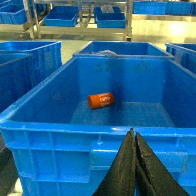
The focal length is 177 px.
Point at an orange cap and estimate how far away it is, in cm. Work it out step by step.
Pixel: (100, 100)
Opposite edges: (88, 102), (113, 98)
Size in the image = √((113 - 88)² + (102 - 98)²) = 25 px
Actual size ≈ 8.5 cm
Depth = focal length · actual size / size in the image = 177 · 8.5 / 25 = 60.2 cm
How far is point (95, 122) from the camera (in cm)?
51.2
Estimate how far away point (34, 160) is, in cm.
20.3
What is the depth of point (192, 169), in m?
0.209
